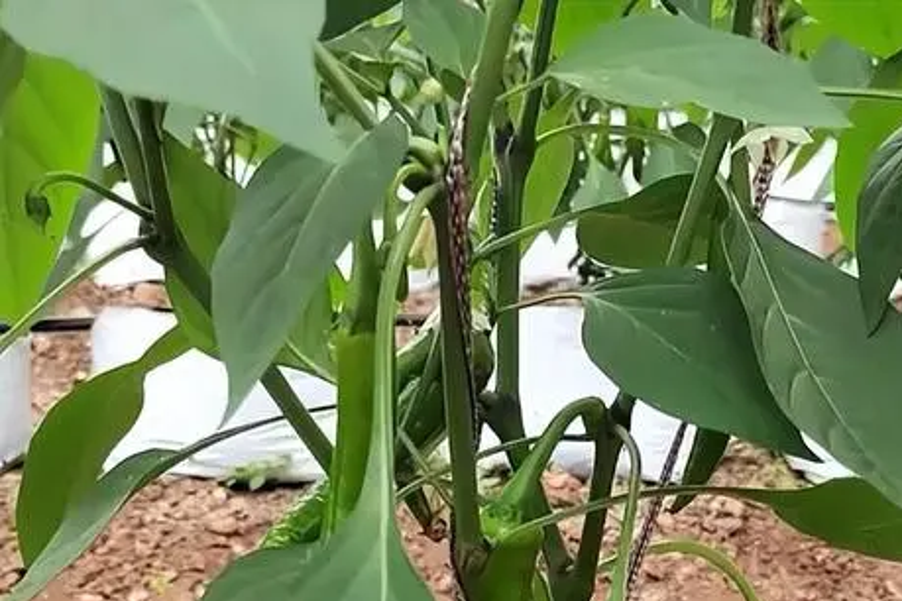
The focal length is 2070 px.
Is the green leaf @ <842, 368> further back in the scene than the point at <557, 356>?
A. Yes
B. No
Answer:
B
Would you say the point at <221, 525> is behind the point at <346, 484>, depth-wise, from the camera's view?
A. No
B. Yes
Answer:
B
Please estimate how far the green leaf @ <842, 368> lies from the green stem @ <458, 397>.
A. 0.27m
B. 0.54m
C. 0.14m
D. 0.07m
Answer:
C
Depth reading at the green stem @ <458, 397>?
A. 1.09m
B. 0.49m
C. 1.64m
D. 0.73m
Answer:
D
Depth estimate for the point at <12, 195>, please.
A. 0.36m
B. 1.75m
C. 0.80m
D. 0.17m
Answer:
C
